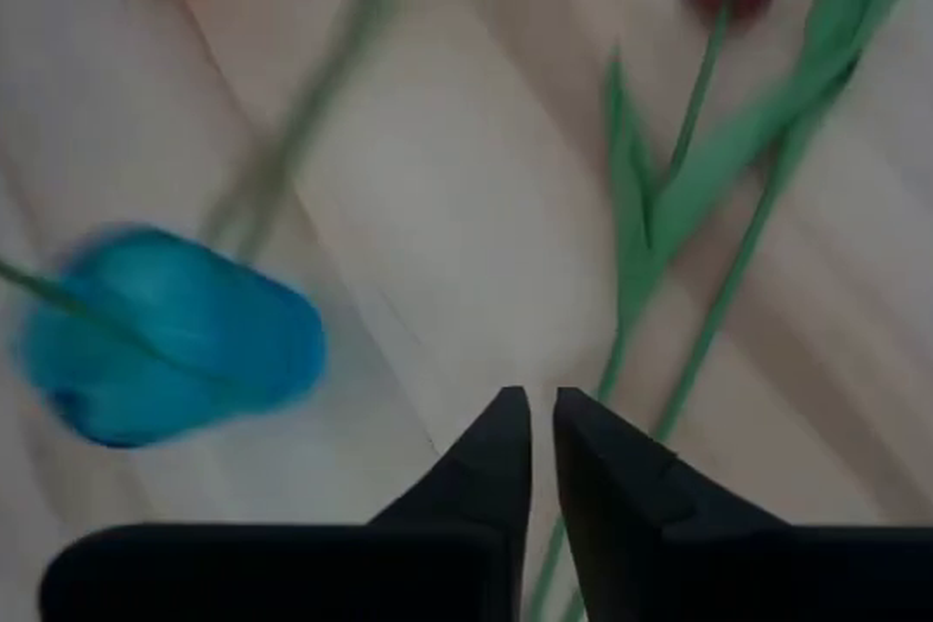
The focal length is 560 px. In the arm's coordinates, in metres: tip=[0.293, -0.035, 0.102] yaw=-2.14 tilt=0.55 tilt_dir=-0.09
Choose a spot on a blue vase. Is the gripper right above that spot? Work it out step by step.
Blue vase: at (232, 327)
Spot straight below the gripper: (598, 395)
Error right in the picture ~ -0.112 m
Error up in the picture ~ 0.023 m
Picture right, in the arm's axes = (cos(yaw), sin(yaw)) = (cos(-2.14), sin(-2.14)) = (-0.539, -0.842)
Picture up, in the arm's axes = (-sin(yaw), cos(yaw)) = (0.842, -0.539)
Move = error right * picture right + error up * picture up = -0.112 * (-0.539, -0.842) + 0.023 * (0.842, -0.539) = (0.080, 0.082) m
Target = tip + move = (0.293, -0.035) + (0.080, 0.082) = (0.373, 0.047) m
Distance to move = sqrt(0.080**2 + 0.082**2) = 0.115 m
Lined up (within 0.02 m)? 0.115 >= 0.02, so no
